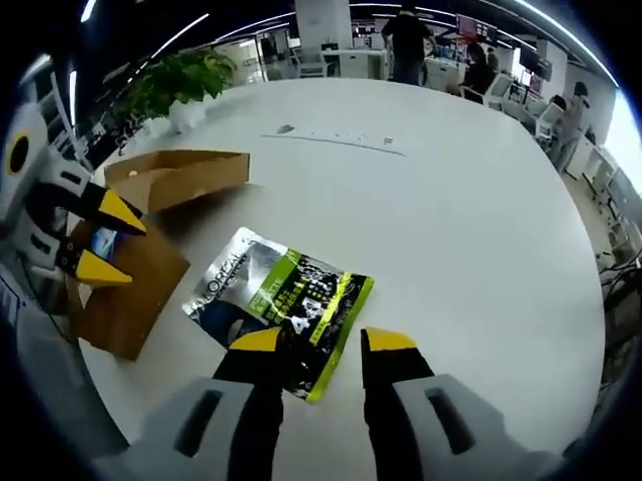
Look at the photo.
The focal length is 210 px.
### Taking 360 millimetres as the threshold, is the white table @ (x=473, y=230) beyond it from the camera? Reply YES or NO.
NO.

### which is deeper pixel (x=498, y=245) or pixel (x=333, y=400)
Pixel (x=498, y=245).

### Which is the far one, pixel (x=482, y=174) or pixel (x=172, y=332)?
Pixel (x=482, y=174).

### how far is pixel (x=172, y=332) from the white table @ (x=473, y=230) in real life
No need to be exact.
359 millimetres.

### How far are pixel (x=333, y=400) and pixel (x=498, y=245) from each other? No need to be exact.
241 millimetres.

### Which sits further from the lens, pixel (x=368, y=273) or pixel (x=384, y=174)?
Pixel (x=384, y=174).

